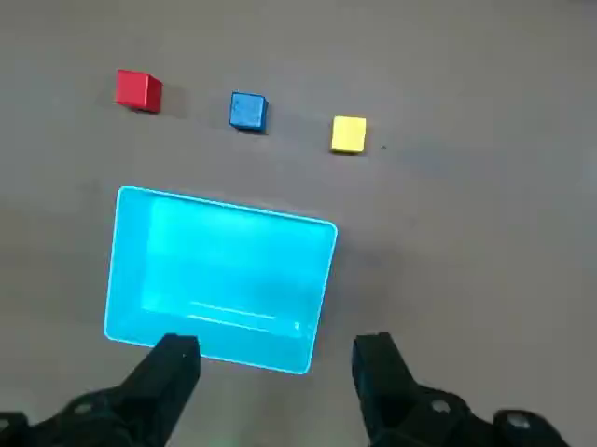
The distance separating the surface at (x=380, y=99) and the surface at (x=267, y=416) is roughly 23.8 inches.
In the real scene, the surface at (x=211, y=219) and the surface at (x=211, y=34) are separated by 11.7 inches, point to point.
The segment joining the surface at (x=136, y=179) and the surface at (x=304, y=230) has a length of 11.8 inches.
